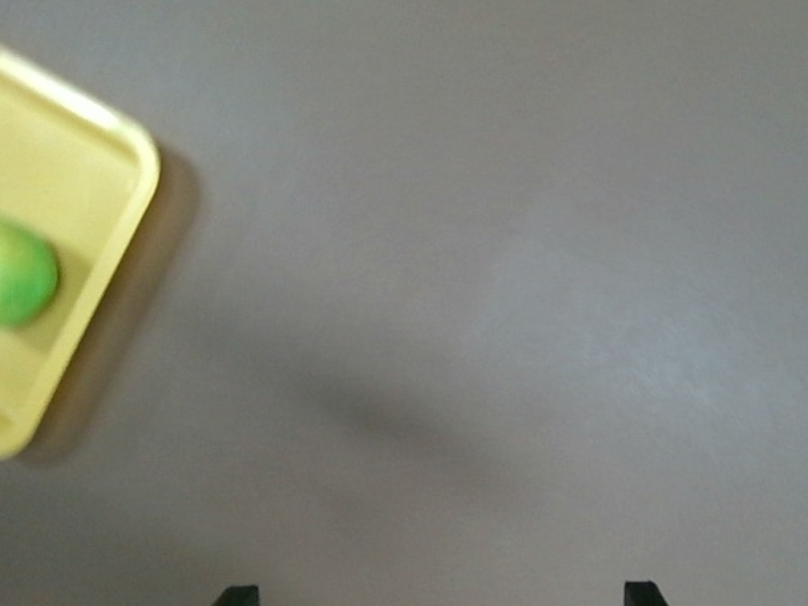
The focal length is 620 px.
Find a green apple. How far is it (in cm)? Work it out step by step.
Position in the image: (13, 267)
Endpoints: (14, 224), (14, 326)
Span in pixels = 326 − 224 = 102 px
True span ≈ 7.0 cm
Distance from the camera = focal length × true span ÷ span in pixels = 620 × 7.0 ÷ 102 = 42.5 cm
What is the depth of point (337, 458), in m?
0.451
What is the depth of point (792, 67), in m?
0.420
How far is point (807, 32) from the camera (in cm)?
41.9
